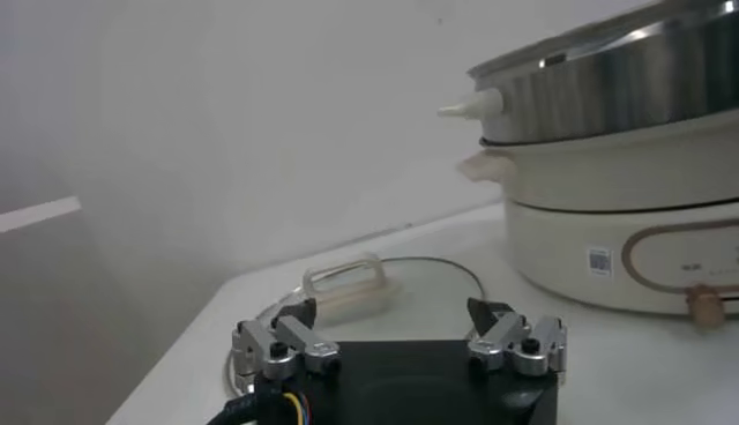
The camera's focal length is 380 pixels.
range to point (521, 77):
11.6 in.
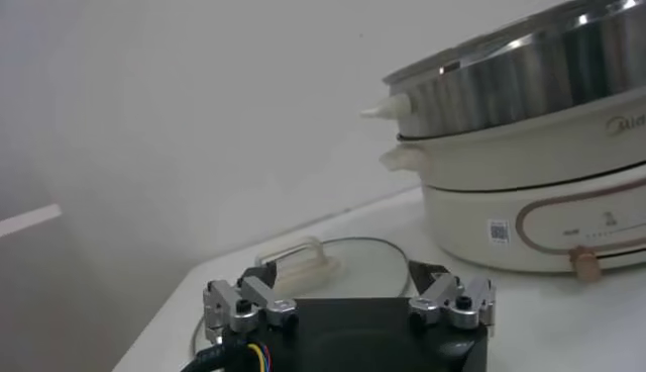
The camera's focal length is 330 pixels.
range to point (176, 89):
25.4 in.
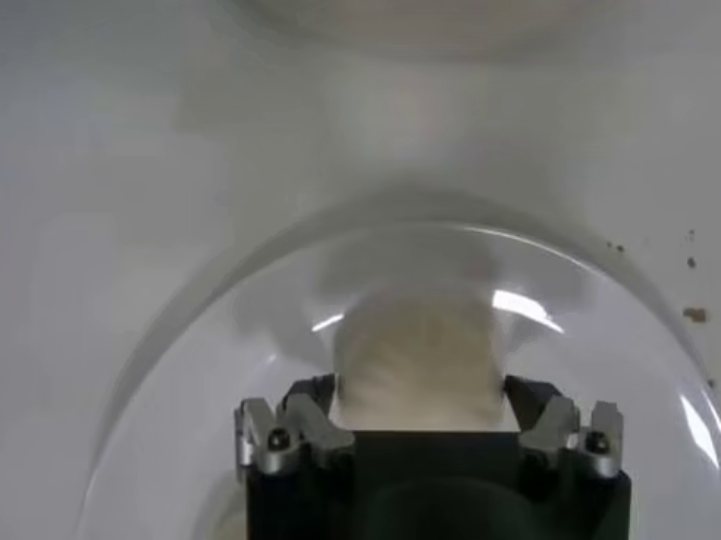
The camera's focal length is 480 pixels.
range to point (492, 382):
9.7 in.
